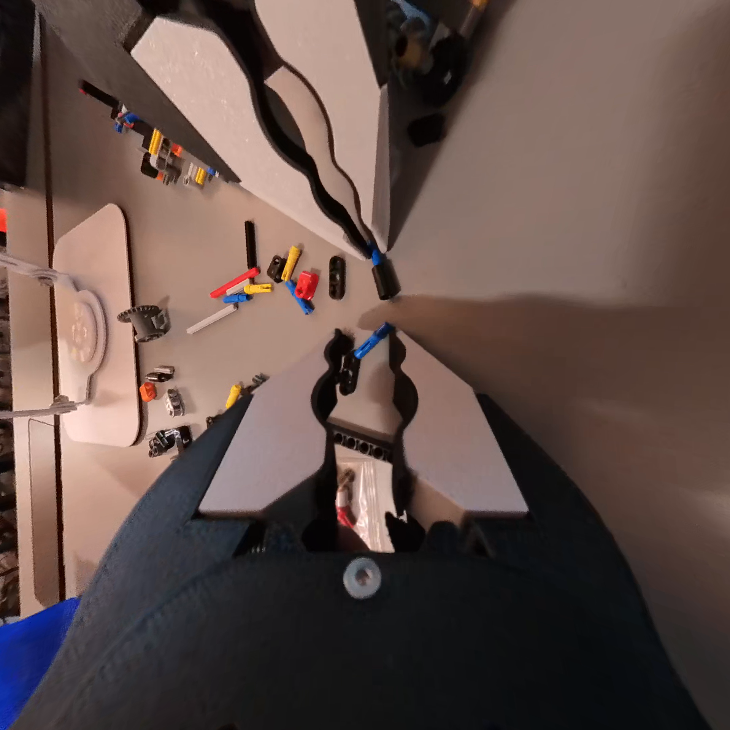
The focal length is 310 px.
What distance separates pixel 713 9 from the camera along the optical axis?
0.10 metres

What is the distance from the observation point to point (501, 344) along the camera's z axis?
13.0 centimetres

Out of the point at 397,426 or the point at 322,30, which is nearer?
the point at 322,30

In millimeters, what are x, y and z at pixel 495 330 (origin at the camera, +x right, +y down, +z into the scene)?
(56, -15, 131)

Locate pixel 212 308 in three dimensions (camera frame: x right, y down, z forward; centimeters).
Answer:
(-11.1, -4.1, 22.3)

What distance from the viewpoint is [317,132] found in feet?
0.57

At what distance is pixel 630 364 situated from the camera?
0.361ft

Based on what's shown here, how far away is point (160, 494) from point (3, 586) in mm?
4808

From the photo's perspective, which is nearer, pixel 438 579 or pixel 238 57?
pixel 438 579

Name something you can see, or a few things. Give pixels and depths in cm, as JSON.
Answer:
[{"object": "black sleeve", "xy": [384, 280], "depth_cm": 14.8}, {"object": "loose blue pin", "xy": [371, 341], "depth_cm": 15.4}, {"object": "pale board", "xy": [111, 259], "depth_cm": 28.7}]

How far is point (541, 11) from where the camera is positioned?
0.390 feet

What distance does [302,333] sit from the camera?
7.22 inches

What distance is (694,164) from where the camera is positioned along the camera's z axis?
10.0cm

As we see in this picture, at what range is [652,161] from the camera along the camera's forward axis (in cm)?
10.5

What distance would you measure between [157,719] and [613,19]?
0.21 metres

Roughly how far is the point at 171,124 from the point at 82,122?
13.92 inches

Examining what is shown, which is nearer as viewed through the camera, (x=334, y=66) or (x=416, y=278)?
(x=334, y=66)

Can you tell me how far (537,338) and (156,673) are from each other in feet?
0.45
